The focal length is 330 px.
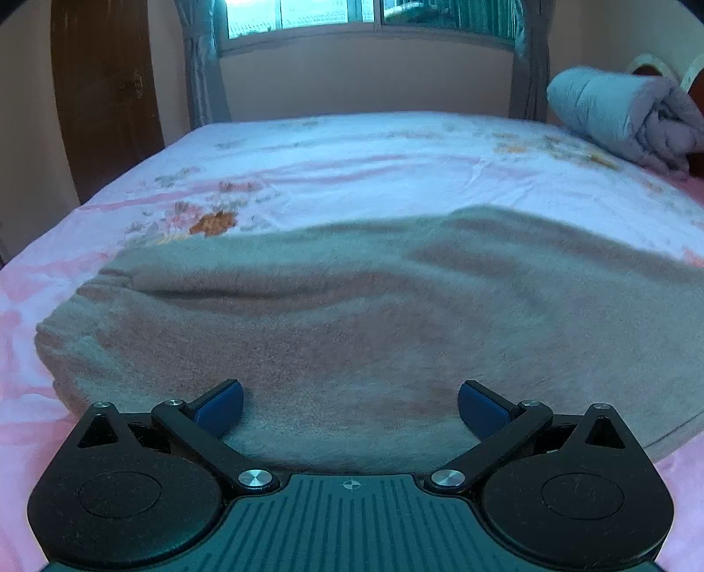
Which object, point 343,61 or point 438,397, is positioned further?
point 343,61

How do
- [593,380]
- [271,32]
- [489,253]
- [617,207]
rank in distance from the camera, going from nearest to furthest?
[593,380]
[489,253]
[617,207]
[271,32]

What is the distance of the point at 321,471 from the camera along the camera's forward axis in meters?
0.11

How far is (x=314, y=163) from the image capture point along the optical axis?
485 mm

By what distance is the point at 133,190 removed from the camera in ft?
1.60

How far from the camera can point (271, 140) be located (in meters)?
0.72

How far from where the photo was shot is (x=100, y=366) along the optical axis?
141 mm

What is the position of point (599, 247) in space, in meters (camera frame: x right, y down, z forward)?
(0.241, -0.056, 0.253)

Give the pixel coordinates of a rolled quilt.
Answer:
[624,115]

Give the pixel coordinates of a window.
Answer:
(369,17)

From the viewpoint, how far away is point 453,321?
0.18 m

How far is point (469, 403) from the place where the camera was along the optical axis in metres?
0.12

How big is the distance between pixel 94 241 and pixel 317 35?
1532 millimetres

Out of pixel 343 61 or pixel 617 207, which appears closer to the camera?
pixel 617 207

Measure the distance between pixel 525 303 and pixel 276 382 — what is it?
158mm

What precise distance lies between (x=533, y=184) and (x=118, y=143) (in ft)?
6.73

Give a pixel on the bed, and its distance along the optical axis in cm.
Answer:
(374, 154), 51.2 cm

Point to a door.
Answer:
(105,97)

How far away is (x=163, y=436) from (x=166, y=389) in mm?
72

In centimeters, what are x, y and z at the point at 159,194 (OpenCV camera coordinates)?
(-32.1, -18.2, 45.4)

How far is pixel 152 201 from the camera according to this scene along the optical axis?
43.1cm
